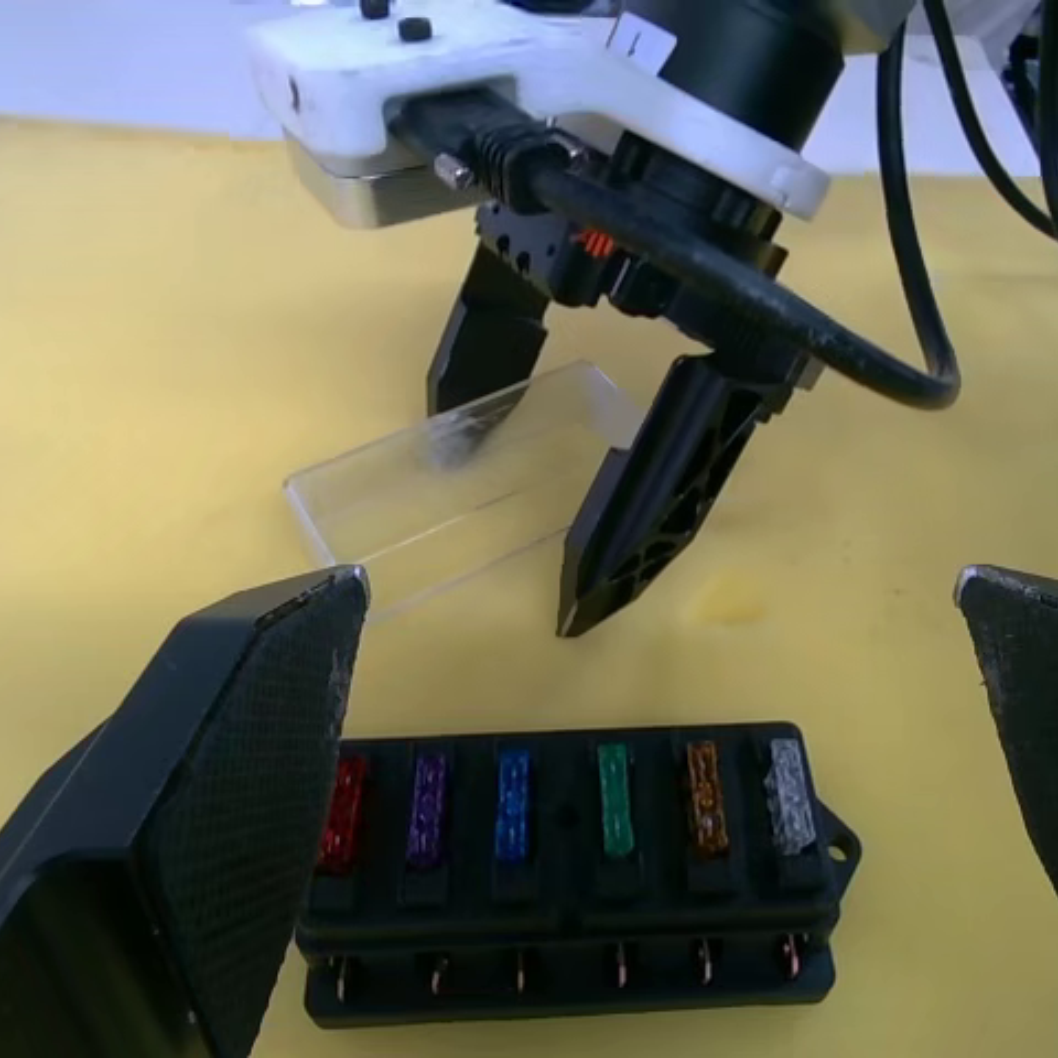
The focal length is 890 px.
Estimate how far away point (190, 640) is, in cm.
7.3
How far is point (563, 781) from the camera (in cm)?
16.4
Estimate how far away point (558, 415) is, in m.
0.268
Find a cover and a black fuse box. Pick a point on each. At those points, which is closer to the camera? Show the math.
Cover: pixel (459, 483), depth ≈ 25.1 cm
Black fuse box: pixel (576, 871), depth ≈ 15.4 cm
Compare the depths: 15.4 < 25.1
Answer: black fuse box
